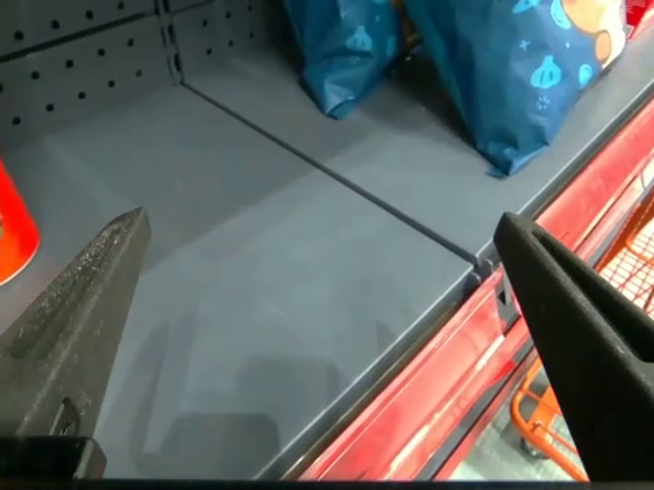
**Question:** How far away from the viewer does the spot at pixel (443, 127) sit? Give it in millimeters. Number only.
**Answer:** 319

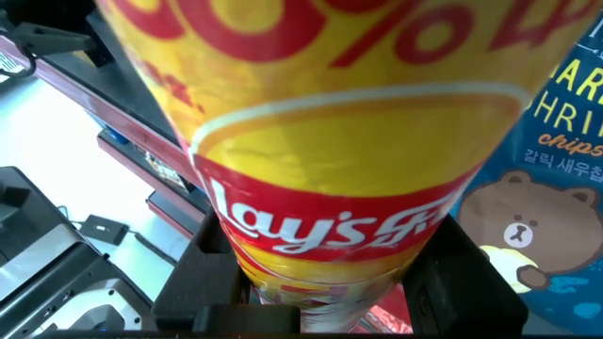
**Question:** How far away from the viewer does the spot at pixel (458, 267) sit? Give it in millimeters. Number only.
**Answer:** 80

